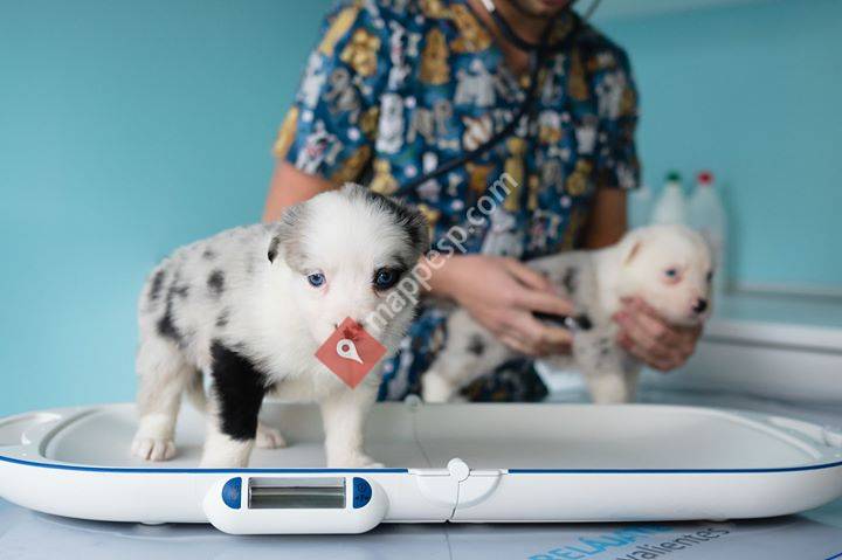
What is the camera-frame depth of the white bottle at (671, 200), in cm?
270.3
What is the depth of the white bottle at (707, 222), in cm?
271.3
